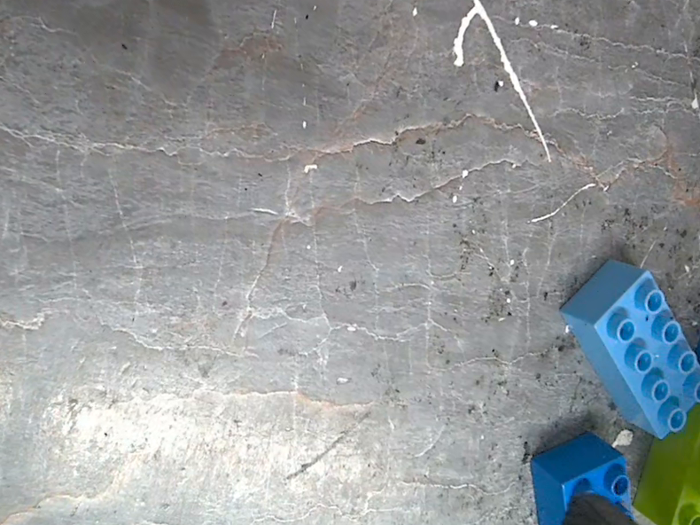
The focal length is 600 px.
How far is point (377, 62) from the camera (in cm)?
21.2
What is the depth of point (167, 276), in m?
0.201
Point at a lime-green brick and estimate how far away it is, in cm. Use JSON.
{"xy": [691, 479], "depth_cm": 25.7}
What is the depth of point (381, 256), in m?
0.222
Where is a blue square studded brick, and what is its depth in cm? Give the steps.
Position in the image: (620, 317)
Endpoints: (594, 275), (685, 425)
Apparent span = √((685 − 594)² + (425 − 275)²) = 175 px
Real span ≈ 7.0 cm
Depth = focal length × real span ÷ apparent span = 600 × 7.0 ÷ 175 = 24.0 cm
